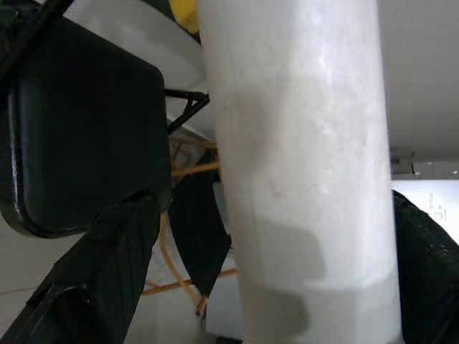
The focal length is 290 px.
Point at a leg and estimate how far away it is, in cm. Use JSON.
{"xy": [301, 179], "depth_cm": 6.1}
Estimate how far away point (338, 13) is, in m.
0.060
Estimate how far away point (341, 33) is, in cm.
6.1
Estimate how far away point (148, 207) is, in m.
0.093
